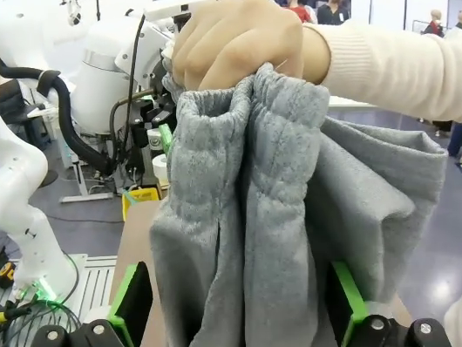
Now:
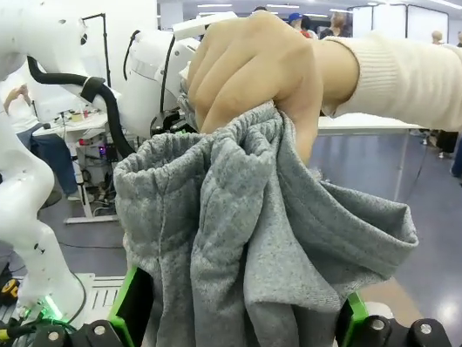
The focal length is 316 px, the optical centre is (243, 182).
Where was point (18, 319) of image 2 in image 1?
[15, 301]
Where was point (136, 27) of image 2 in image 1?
[130, 5]
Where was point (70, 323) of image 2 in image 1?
[63, 304]
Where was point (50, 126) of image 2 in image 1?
[44, 107]
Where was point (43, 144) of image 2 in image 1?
[38, 124]
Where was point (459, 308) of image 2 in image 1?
[450, 289]
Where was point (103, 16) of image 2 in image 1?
out of view
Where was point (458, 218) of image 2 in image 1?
[452, 198]
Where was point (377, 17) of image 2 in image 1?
out of view
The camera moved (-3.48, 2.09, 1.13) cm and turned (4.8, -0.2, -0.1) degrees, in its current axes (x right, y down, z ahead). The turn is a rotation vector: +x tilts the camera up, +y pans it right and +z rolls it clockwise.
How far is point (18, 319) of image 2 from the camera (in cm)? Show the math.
Match in image 1: (15, 301)
Lens distortion: too large to triangulate
Depth by eye ~ 60.3 cm
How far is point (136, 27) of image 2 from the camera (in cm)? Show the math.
Match in image 1: (130, 5)
Lens distortion: too large to triangulate
Depth by eye ~ 347.2 cm
